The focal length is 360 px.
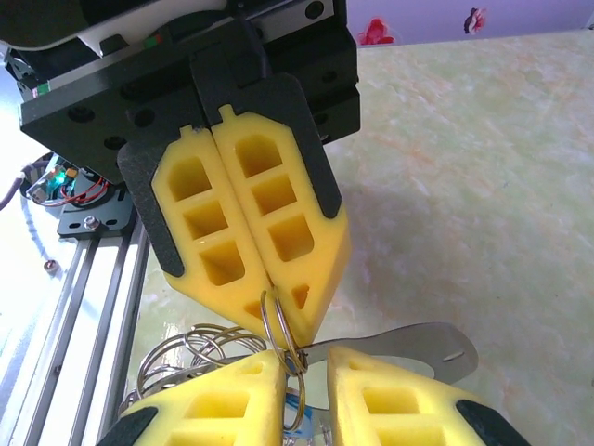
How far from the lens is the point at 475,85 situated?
1.591 feet

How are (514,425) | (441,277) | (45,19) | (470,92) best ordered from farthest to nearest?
(470,92) > (441,277) > (514,425) > (45,19)

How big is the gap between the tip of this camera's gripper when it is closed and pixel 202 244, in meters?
0.04

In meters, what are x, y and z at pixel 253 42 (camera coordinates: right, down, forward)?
(-0.012, -0.049, 0.097)

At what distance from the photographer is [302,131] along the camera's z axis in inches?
3.69

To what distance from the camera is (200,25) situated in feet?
0.32

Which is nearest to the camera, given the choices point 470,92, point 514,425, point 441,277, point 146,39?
point 146,39

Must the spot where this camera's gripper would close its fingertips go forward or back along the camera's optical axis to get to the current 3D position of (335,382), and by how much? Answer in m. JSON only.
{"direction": "back", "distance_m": 0.019}

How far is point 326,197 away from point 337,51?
0.06m

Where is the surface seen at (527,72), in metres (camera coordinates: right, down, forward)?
(0.318, -0.210, 0.499)

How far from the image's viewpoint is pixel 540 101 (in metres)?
0.46

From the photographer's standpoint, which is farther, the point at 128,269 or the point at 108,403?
the point at 128,269

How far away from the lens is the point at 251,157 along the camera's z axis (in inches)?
3.90

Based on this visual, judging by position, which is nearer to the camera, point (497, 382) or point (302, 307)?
point (302, 307)

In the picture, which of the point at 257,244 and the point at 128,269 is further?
the point at 128,269

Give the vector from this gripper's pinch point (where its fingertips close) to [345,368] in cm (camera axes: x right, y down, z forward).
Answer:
(0.8, -0.5, -1.5)

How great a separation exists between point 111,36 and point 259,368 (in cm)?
9.5

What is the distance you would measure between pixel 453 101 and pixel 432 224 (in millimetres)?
211

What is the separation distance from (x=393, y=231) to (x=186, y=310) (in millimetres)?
196

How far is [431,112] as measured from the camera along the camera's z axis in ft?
1.47

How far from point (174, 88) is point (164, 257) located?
0.05 m

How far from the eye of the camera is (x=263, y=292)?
0.09 m

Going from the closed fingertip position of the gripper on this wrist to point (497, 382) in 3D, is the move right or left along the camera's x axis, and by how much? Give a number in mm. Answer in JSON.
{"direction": "right", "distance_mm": 138}

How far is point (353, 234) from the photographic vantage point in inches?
13.25

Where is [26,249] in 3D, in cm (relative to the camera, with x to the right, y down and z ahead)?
(-25.7, 2.4, 33.6)

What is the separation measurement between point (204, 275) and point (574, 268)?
33.7cm

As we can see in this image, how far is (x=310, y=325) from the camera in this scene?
0.310ft
